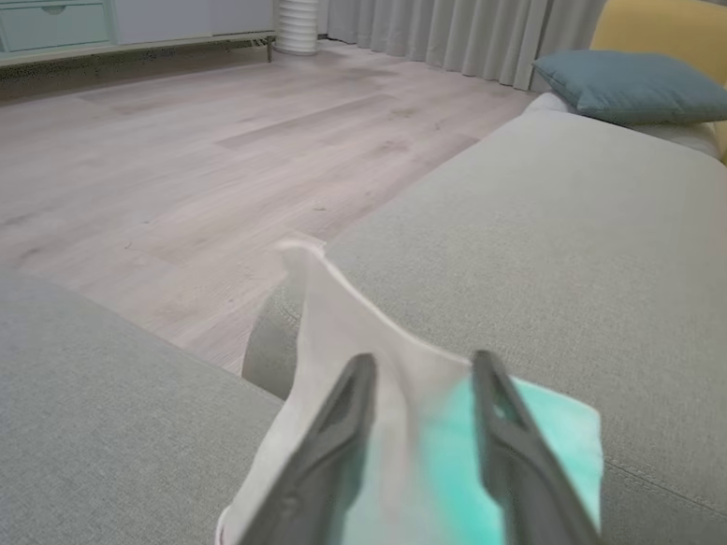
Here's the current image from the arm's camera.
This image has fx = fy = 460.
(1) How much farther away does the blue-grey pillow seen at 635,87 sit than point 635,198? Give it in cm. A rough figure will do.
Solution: 48 centimetres
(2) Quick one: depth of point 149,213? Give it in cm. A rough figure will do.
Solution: 130 centimetres
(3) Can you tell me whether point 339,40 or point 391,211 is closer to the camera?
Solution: point 391,211
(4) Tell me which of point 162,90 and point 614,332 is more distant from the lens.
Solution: point 162,90
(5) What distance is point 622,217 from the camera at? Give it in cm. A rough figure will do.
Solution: 66 centimetres
